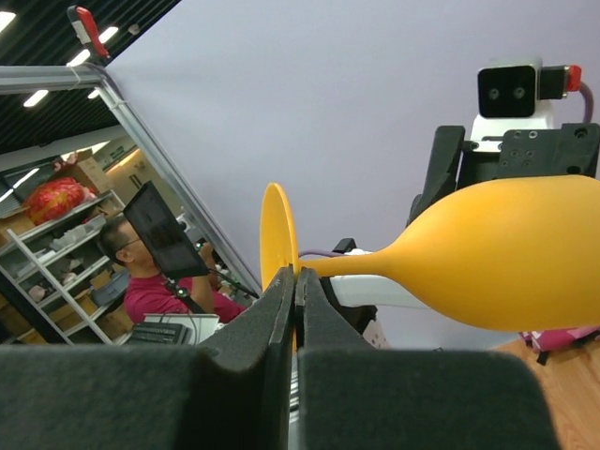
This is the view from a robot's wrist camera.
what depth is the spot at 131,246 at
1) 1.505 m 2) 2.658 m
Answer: 1
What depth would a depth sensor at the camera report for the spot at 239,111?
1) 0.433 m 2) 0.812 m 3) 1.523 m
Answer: 2
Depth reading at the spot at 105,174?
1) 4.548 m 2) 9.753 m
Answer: 1
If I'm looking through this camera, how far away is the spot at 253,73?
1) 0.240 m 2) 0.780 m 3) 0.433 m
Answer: 2
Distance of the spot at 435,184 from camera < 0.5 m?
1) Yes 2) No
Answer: 1
